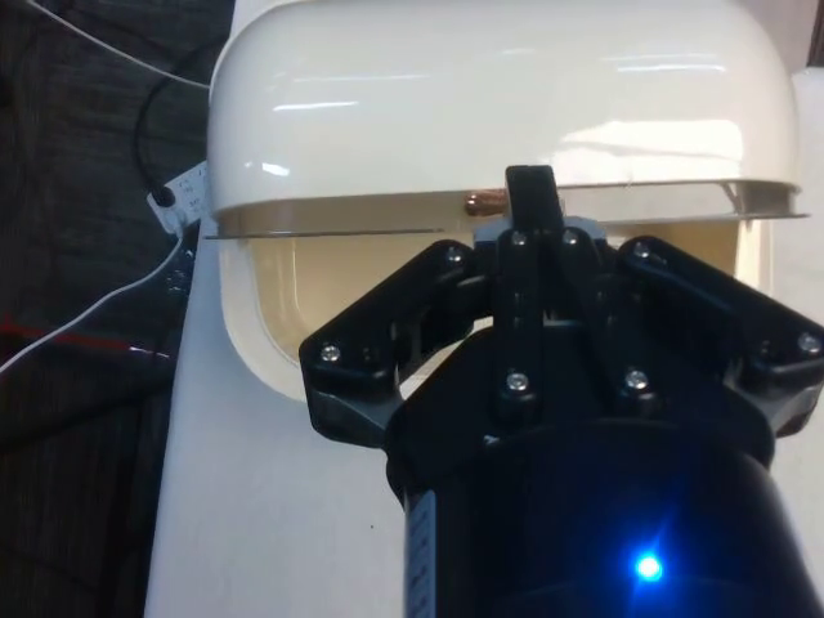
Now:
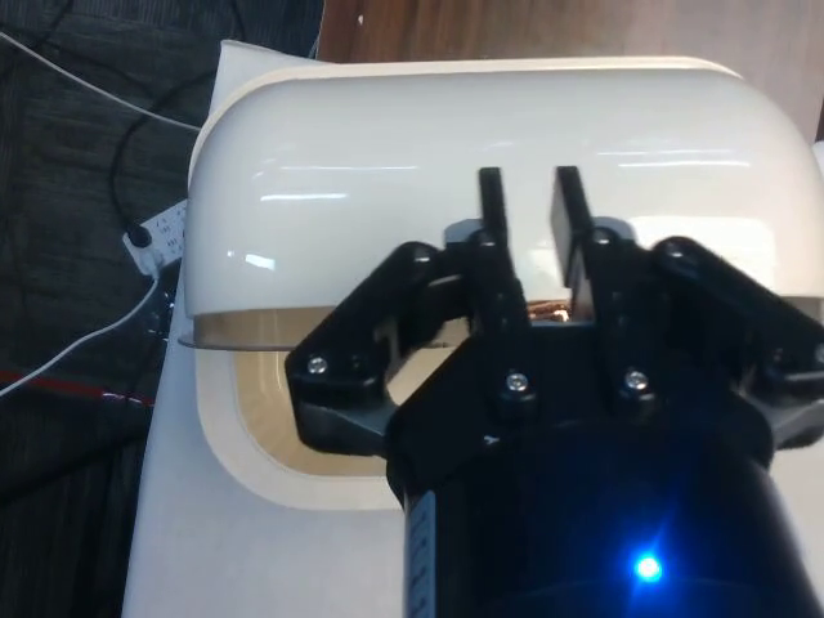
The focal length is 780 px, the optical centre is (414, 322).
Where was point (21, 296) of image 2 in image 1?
[51, 256]
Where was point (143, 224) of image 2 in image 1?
[167, 184]
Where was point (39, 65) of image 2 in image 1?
[63, 30]
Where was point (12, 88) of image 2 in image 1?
[38, 53]
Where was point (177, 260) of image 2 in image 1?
[199, 219]
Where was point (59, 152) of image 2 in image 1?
[85, 115]
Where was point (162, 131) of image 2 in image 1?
[183, 94]
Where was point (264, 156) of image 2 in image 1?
[279, 69]
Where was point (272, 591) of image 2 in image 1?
[294, 501]
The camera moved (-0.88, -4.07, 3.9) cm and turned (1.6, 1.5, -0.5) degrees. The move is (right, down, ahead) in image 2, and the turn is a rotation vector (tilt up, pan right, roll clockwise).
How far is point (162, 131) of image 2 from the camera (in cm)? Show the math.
Match in image 1: (183, 94)
Lens distortion: small
Without the rotation = (183, 94) rotated by (-1.6, -1.5, 0.5) degrees = (164, 114)
Shift in y = 114 − 131 = -17 px
Pixels from centre = 114 − 322 = -208 px
Depth = (focal length × move down − pixels from centre × move ahead) ÷ shift = (780 × (-4.07) − (-208) × 3.9) ÷ (-17) = (-3174.6 − (-811.2)) ÷ (-17) = -2363.4 ÷ (-17) = 139.0 cm
